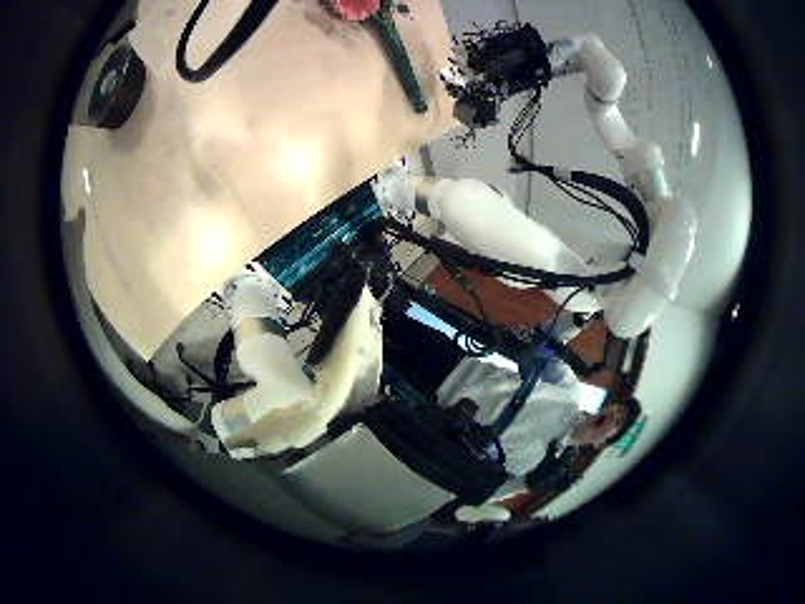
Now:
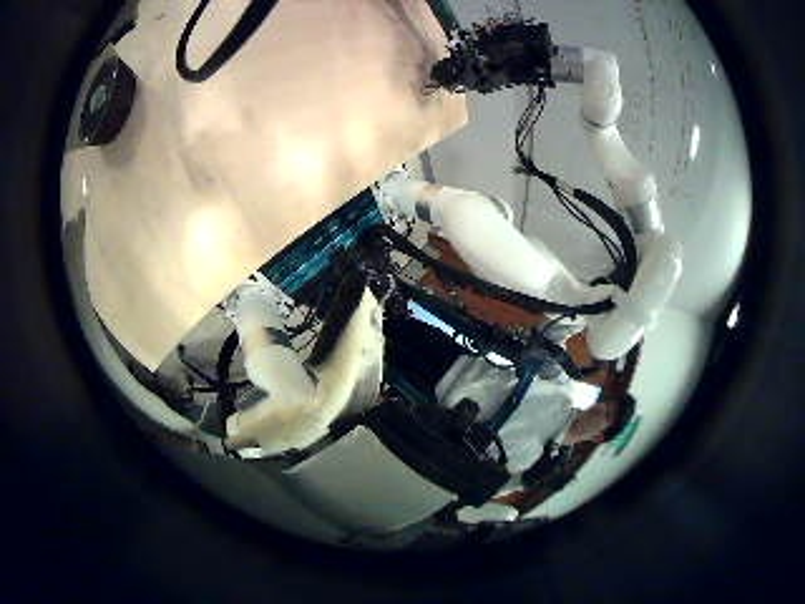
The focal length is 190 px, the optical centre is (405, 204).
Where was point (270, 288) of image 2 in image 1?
[267, 279]
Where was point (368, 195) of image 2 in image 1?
[367, 188]
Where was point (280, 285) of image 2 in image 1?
[278, 278]
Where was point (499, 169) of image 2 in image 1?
[500, 171]
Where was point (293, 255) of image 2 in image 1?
[291, 246]
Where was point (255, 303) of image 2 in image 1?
[252, 294]
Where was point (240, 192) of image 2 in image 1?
[240, 182]
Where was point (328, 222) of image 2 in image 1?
[327, 214]
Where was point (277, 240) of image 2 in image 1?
[275, 230]
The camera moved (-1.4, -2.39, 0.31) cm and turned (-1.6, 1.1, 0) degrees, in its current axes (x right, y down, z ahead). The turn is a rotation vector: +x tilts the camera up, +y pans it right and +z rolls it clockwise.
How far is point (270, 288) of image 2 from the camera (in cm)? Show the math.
In image 1: (267, 279)
Lens distortion: too large to triangulate
Depth by eye ≈ 33.4 cm
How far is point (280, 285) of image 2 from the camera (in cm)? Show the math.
In image 1: (278, 278)
Lens distortion: too large to triangulate
Depth by eye ≈ 36.6 cm
